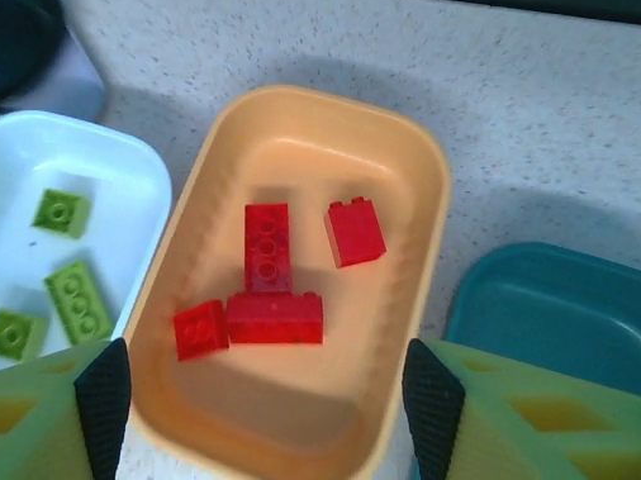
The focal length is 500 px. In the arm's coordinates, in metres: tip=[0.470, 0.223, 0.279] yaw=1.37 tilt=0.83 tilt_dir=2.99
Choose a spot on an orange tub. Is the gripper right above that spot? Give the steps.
Orange tub: at (221, 202)
Spot straight below the gripper: (289, 370)
Offset right in the image: about -0.048 m
Offset up in the image: about 0.120 m
Image right, in the arm's axes = (cos(yaw), sin(yaw)) = (cos(1.37), sin(1.37)) = (0.199, 0.980)
Image up, in the arm's axes = (-sin(yaw), cos(yaw)) = (-0.980, 0.199)
Move = offset right * image right + offset up * image up = -0.048 * (0.199, 0.980) + 0.120 * (-0.980, 0.199) = (-0.127, -0.023) m
Goal = tip + move = (0.470, 0.223) + (-0.127, -0.023) = (0.343, 0.200) m
Distance to move = sqrt((-0.127)^2 + (-0.023)^2) = 0.129 m
Lined up (within 0.02 m)? 0.129 >= 0.02, so no
